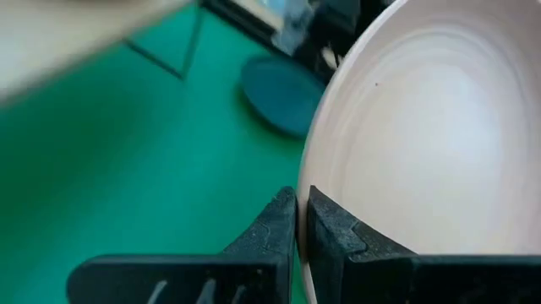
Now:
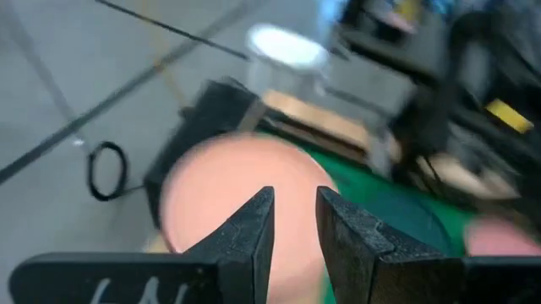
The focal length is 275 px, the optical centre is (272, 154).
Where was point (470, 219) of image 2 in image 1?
hidden
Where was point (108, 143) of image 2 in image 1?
out of view
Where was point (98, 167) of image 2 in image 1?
out of view
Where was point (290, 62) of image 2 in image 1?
out of view
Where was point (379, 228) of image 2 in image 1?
on the gripper
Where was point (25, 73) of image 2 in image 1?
out of view
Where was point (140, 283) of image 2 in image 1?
on the gripper
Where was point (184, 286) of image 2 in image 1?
on the gripper
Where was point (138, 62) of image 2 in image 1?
out of view
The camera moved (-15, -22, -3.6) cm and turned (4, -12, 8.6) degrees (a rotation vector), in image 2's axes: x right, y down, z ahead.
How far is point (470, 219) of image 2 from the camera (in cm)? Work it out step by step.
Match in image 1: hidden, so can't triangulate
Depth by eye ~ 59.6 cm
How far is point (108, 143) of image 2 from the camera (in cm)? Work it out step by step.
Match in image 1: out of view, so can't triangulate
Depth by eye ~ 152.0 cm
